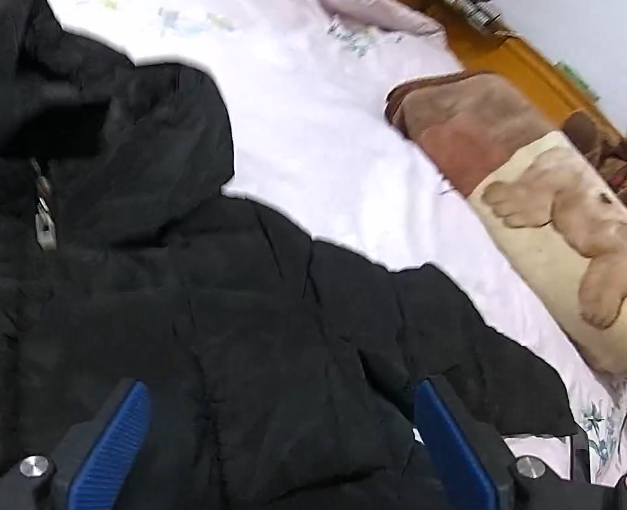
Prompt: checking depth order, the point at (587,403) or the point at (427,164) nearer the camera?
A. the point at (587,403)
B. the point at (427,164)
Response: A

Prompt: From the camera, how far is the point at (304,434)?
A. 22.4 cm
B. 43.0 cm
Response: A

Prompt: Let me know the depth of the point at (437,416).
A. 4.9 cm
B. 9.7 cm
Response: B

Prompt: Is the point at (456,211) further back in the scene than the point at (104,146)?
A. No
B. Yes
Response: B

Prompt: If I'm looking through this camera, how far away is the point at (245,304)?
A. 40.2 cm
B. 25.4 cm
C. 16.1 cm
Response: B

